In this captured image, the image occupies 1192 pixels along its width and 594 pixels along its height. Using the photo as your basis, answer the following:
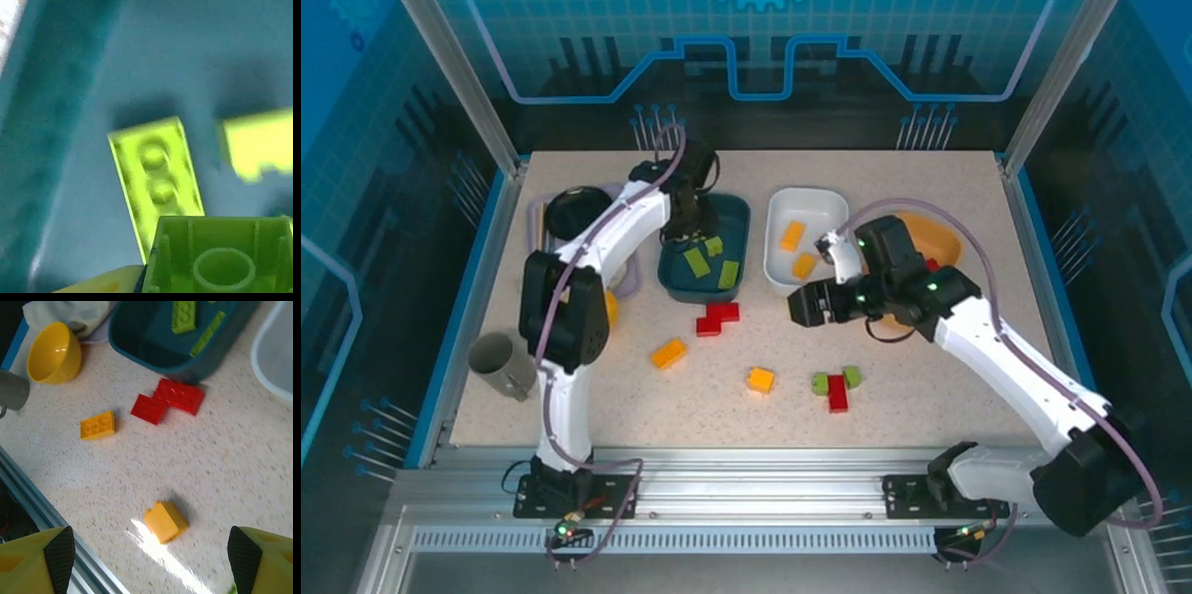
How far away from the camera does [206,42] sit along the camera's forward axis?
0.19 m

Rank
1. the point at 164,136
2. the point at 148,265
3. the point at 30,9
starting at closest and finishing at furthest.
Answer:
the point at 148,265 < the point at 30,9 < the point at 164,136

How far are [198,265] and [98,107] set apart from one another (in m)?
0.12

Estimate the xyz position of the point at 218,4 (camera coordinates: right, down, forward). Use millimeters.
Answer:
(33, -65, 184)

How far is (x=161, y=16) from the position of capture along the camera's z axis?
0.609 ft

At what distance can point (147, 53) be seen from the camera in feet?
0.62

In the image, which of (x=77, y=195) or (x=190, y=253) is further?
(x=77, y=195)

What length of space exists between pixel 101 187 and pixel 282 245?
0.385 feet

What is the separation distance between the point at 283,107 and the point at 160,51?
0.209ft

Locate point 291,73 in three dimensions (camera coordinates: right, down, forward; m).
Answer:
(0.069, -0.035, 0.187)

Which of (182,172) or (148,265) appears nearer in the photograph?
(148,265)

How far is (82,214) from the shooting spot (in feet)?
0.65

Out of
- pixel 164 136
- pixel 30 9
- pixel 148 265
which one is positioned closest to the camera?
pixel 148 265

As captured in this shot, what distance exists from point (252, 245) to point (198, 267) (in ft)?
0.05

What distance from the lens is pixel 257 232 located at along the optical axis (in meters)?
0.10

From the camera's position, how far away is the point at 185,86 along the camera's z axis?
0.19 metres

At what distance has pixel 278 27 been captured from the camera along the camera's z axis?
0.606 feet

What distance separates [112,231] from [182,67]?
0.271 feet

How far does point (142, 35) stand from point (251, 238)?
119 millimetres

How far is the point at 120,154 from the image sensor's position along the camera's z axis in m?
0.18

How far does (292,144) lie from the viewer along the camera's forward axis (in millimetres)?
161

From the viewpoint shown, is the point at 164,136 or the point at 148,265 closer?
the point at 148,265

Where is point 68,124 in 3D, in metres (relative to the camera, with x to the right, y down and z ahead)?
(-0.034, -0.010, 0.189)
